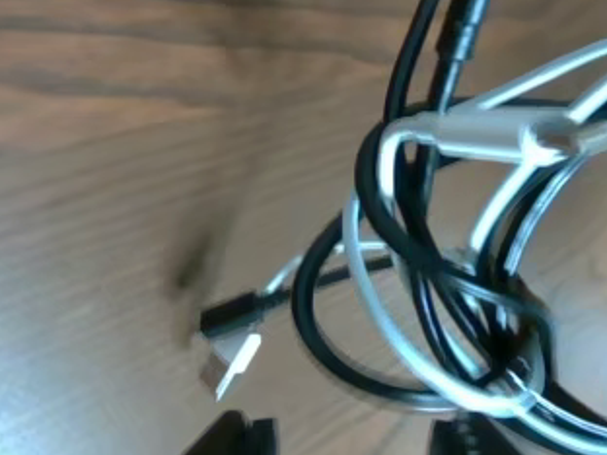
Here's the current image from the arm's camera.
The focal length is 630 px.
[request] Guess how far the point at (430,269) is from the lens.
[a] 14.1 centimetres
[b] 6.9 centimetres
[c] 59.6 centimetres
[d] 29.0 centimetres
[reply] a
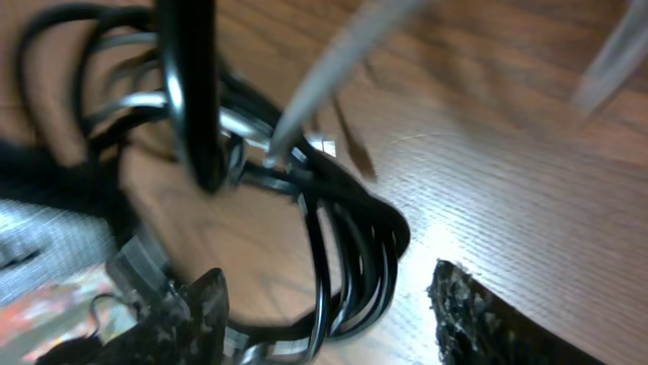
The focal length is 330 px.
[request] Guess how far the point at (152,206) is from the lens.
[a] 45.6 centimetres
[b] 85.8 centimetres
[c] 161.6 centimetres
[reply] a
